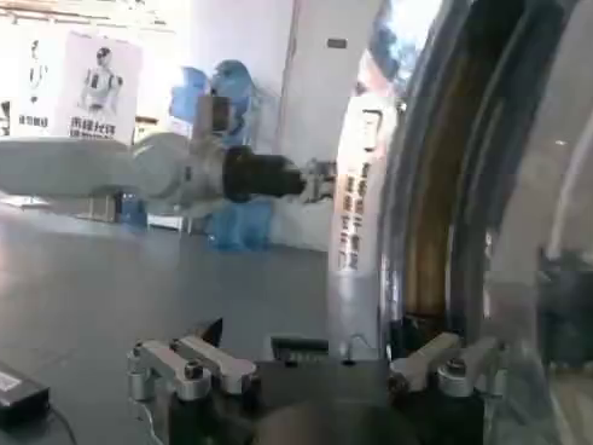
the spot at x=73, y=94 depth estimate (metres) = 1.91
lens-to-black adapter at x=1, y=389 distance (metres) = 0.68
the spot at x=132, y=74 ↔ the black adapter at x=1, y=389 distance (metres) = 1.69
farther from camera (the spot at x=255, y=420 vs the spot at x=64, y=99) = spot at x=64, y=99
